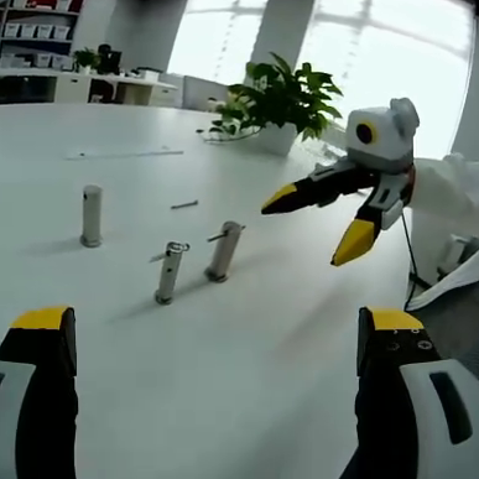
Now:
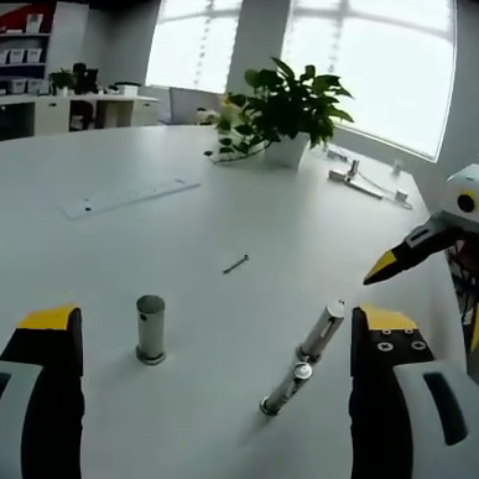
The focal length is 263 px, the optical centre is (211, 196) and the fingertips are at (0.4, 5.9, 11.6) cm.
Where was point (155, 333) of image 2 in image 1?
[93, 221]
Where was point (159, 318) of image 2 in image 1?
[96, 203]
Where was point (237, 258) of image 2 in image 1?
[188, 201]
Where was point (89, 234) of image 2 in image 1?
[78, 173]
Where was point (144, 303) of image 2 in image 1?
[89, 192]
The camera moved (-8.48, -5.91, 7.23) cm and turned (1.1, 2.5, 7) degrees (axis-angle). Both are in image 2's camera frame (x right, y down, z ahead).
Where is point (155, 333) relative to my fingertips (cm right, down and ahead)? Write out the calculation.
Same point in image 1: (93, 221)
Lens distortion: too large to triangulate
Depth by eye: about 16.7 cm
Right of the camera: about -4.1 cm
Down from the camera: about 9.8 cm
From the fingertips = (right, down, depth) - fingertips = (-4.1, 9.8, 16.7) - (0.4, 5.9, 11.6) = (-4.5, 3.9, 5.1) cm
Between the fingers? no
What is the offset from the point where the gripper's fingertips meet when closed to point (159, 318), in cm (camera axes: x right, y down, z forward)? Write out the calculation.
Same point in image 1: (96, 203)
Lens distortion: too large to triangulate
Depth by eye: about 16.2 cm
Right of the camera: about -3.6 cm
Down from the camera: about 8.3 cm
From the fingertips = (right, down, depth) - fingertips = (-3.6, 8.3, 16.2) - (0.4, 5.9, 11.6) = (-4.0, 2.4, 4.6) cm
Between the fingers? no
